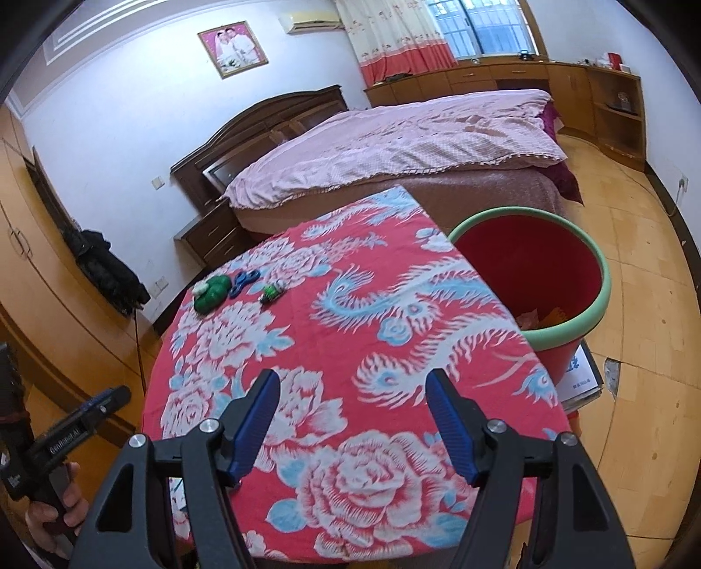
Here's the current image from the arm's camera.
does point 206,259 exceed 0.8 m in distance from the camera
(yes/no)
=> Yes.
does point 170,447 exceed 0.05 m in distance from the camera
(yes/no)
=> Yes.
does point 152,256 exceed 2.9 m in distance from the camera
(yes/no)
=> No.
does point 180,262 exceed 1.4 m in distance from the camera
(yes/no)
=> Yes.
